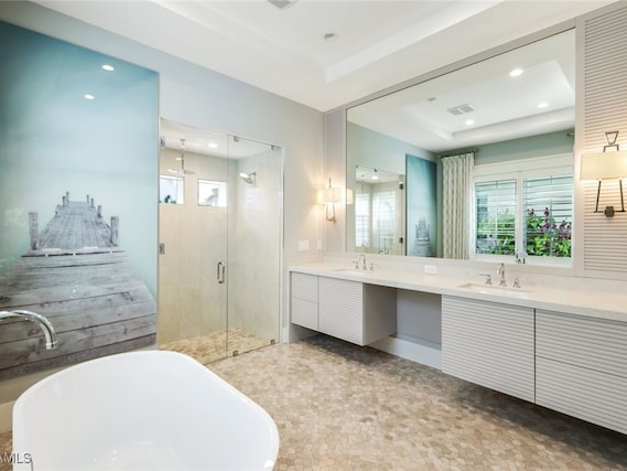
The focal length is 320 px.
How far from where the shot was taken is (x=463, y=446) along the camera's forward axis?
1.97m

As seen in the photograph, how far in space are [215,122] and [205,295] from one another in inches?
69.2

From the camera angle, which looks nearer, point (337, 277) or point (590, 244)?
point (590, 244)

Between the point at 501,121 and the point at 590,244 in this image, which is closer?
the point at 590,244

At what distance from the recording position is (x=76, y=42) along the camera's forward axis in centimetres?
231

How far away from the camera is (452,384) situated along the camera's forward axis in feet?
9.10

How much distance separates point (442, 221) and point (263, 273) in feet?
6.58

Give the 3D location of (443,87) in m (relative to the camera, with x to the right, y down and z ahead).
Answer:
(1.21, -1.37, 2.98)

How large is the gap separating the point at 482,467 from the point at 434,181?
220 cm

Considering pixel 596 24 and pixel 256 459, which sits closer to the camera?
pixel 256 459

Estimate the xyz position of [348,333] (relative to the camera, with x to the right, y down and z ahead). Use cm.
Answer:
(34, 95, 309)

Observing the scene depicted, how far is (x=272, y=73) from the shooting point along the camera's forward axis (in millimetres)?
3147

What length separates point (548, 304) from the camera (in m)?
1.94

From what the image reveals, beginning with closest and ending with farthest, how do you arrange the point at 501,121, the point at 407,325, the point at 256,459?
the point at 256,459
the point at 501,121
the point at 407,325

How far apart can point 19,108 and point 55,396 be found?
1.85m

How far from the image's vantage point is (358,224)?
380cm

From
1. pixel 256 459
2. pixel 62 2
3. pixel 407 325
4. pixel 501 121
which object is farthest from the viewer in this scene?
pixel 407 325

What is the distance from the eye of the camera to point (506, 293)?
7.69 ft

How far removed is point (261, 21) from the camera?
2609 millimetres

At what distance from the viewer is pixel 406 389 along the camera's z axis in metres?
2.66

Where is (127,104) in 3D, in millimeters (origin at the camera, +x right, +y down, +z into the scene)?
(-1503, -1058, 2533)

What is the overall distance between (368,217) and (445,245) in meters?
0.97

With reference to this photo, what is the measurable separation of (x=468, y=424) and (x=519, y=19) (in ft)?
9.48
